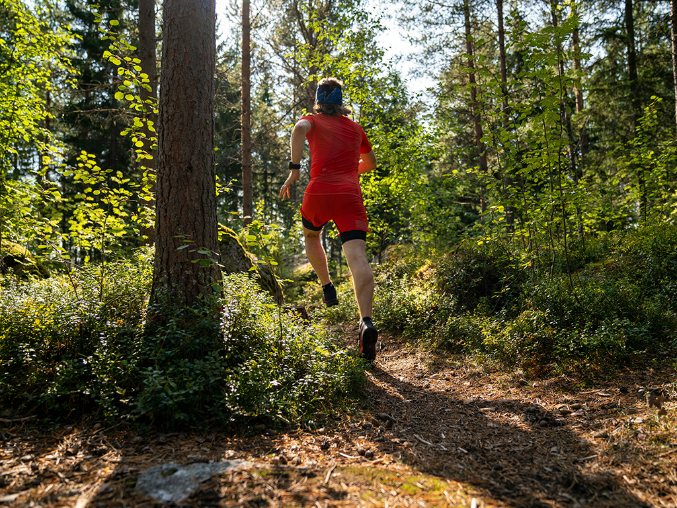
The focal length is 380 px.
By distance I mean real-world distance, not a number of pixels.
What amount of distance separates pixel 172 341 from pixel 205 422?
0.63 metres

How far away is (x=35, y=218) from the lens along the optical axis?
4.04m

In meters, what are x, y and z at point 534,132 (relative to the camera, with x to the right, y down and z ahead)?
(2.15, -1.33, 4.20)

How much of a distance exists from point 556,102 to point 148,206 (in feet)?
14.4

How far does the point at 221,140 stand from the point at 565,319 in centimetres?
2138

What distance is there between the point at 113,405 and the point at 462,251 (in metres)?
5.04

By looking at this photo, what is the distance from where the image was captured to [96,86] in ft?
24.3

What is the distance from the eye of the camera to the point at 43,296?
3172 mm

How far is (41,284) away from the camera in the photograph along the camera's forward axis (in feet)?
14.6

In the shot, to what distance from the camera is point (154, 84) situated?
779cm

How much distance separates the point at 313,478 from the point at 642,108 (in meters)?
14.4

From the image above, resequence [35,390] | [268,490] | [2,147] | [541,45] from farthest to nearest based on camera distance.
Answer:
[2,147] > [541,45] > [35,390] > [268,490]

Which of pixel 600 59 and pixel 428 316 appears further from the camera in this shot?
pixel 600 59

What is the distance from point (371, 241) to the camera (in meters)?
9.21

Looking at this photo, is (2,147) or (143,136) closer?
(143,136)

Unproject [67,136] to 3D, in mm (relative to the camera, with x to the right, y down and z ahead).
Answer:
(-12017, -5209, 17000)

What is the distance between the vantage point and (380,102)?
8531 millimetres

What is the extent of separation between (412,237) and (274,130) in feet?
28.1

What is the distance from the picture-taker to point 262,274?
18.6ft

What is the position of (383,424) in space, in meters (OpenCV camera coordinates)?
(0.30, 1.11, 2.51)

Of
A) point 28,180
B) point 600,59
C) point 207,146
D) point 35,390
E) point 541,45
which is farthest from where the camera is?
point 600,59

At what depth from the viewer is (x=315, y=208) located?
149 inches
